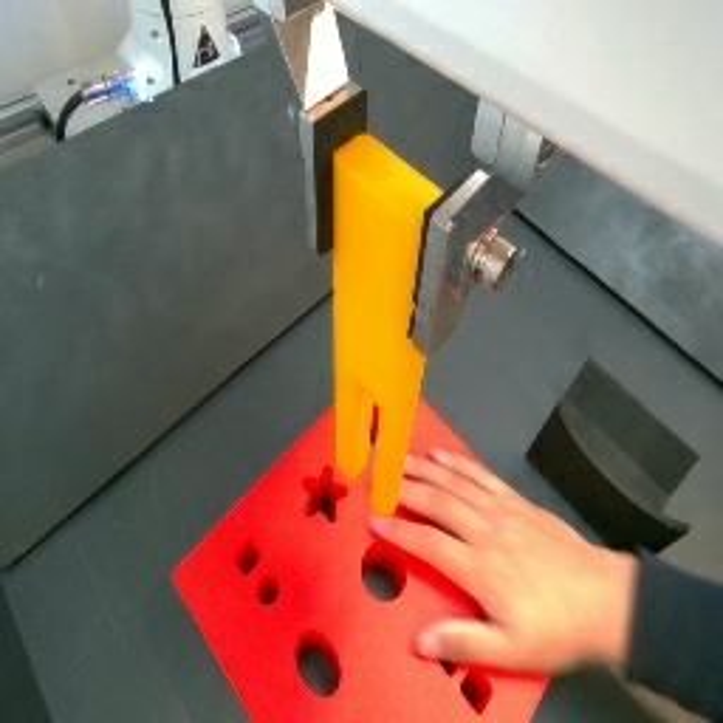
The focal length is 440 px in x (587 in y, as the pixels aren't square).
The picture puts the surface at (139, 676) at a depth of 0.333 m.
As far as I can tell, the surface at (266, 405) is 0.446 m from the camera.
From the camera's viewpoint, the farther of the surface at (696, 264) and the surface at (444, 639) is the surface at (696, 264).
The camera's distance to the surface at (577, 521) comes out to 0.415 m.
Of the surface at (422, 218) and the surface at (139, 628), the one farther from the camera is the surface at (139, 628).
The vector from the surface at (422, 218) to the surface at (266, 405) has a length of 0.344 m.
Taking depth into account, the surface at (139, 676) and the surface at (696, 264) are 0.618 m apart.
